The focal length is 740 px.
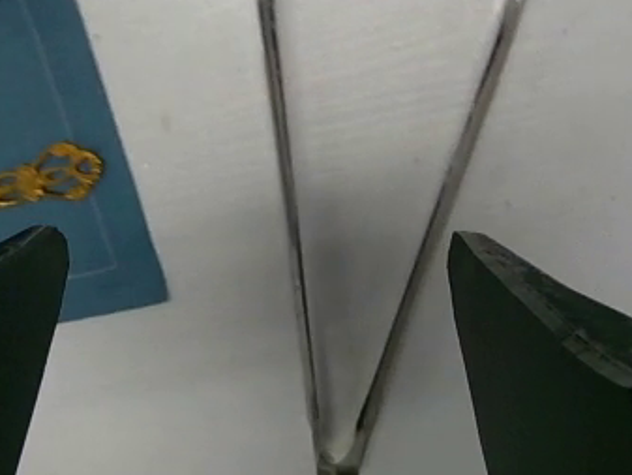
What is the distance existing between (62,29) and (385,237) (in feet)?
0.523

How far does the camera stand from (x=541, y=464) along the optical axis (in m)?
0.102

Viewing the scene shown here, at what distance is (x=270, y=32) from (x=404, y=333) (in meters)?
0.139

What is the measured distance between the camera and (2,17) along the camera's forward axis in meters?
0.292

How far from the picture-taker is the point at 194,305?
1.071 ft

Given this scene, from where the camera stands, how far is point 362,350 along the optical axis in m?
0.328

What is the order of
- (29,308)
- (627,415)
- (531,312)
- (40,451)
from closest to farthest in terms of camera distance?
1. (627,415)
2. (531,312)
3. (29,308)
4. (40,451)

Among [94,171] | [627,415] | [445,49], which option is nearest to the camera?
[627,415]

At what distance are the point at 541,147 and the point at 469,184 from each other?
0.104 ft

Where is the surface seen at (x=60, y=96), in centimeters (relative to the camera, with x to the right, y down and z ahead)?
(-10.7, -5.9, 30.1)

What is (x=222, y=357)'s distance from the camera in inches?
13.13

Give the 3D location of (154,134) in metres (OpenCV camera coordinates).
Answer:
(-0.068, -0.043, 0.304)

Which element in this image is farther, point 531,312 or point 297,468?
point 297,468

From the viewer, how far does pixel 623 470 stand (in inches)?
3.05

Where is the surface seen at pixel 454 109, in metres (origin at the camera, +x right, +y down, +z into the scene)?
(0.055, -0.051, 0.294)

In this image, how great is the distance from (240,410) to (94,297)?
0.273 feet

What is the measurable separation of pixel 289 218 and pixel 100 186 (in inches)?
3.25

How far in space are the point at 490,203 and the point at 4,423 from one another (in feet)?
0.735

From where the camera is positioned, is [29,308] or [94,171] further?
[94,171]

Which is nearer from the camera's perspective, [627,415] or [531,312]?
[627,415]

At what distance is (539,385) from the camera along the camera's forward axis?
10.2cm

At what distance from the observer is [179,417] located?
344 millimetres

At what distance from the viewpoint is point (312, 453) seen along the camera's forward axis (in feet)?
1.132
